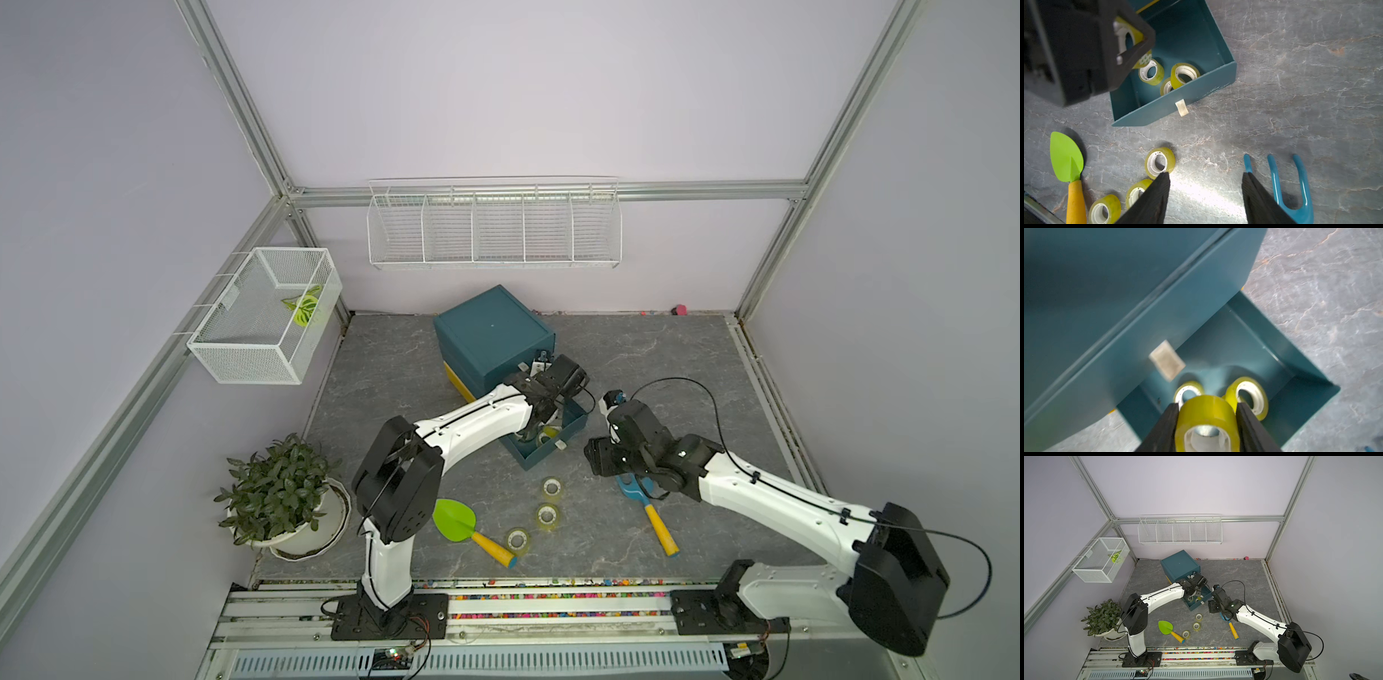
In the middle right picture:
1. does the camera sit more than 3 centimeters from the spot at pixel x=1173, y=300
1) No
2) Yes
2
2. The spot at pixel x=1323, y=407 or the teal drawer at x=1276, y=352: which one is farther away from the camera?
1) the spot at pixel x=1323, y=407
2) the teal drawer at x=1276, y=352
2
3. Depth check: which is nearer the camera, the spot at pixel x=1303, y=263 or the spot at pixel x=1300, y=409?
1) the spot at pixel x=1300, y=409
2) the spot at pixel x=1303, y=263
1
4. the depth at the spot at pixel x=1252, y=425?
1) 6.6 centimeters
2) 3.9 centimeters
1
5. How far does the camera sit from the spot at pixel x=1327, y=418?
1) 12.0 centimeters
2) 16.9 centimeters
2
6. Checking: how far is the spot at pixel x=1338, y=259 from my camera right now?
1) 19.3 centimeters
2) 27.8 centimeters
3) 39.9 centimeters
1
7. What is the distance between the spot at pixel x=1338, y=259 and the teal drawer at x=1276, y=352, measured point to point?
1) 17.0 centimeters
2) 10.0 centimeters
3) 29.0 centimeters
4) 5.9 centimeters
1
